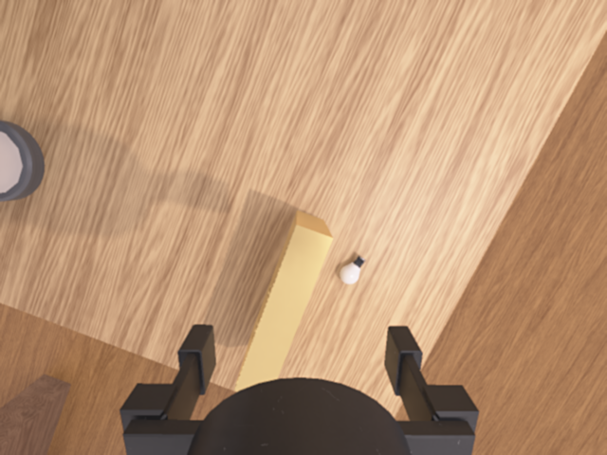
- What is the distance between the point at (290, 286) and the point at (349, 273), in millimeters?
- approximately 109 millimetres
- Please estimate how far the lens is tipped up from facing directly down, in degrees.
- approximately 10 deg
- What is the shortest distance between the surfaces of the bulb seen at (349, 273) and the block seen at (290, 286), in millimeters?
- approximately 39 millimetres
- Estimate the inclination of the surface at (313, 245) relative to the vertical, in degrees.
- approximately 90 deg
